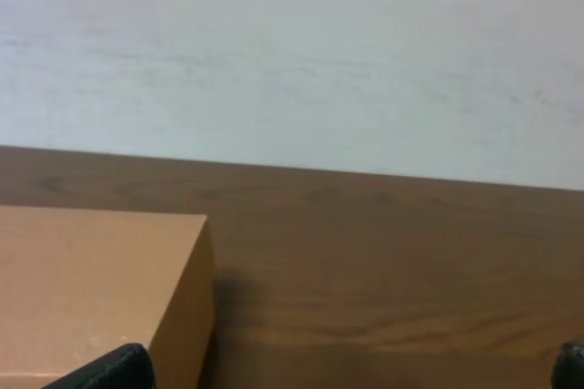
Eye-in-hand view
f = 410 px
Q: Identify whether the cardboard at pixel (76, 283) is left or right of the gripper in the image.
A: Left.
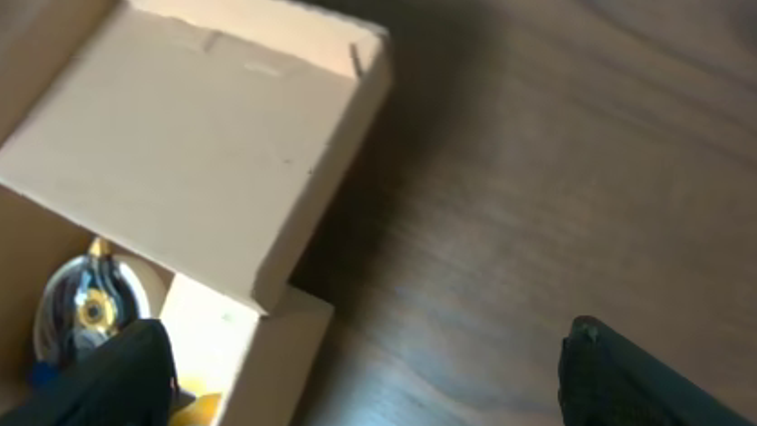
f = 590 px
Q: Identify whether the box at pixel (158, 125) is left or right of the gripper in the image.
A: Left.
